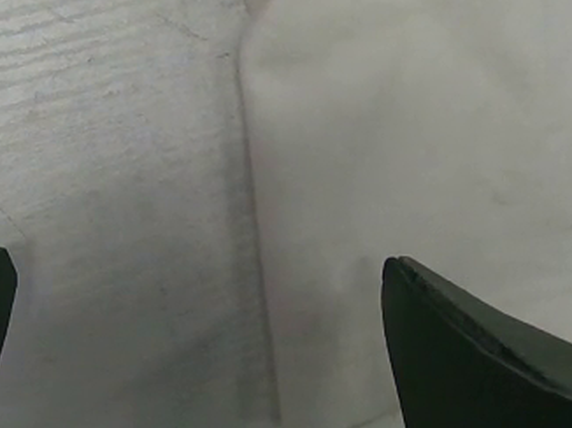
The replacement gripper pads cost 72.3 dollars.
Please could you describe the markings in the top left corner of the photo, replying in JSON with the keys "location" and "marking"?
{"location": "top left corner", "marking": "faint streaky lines, like wood grain"}
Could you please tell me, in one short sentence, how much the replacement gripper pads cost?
The replacement gripper pads cost 72.3 dollars.
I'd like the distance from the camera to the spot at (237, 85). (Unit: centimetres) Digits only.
16.8
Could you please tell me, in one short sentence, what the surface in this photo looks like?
It is a flat, pale grey-white surface that looks like a tabletop.
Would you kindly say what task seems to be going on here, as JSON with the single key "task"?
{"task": "handling a piece of pale cloth with a gripper, perhaps to fold or move it"}
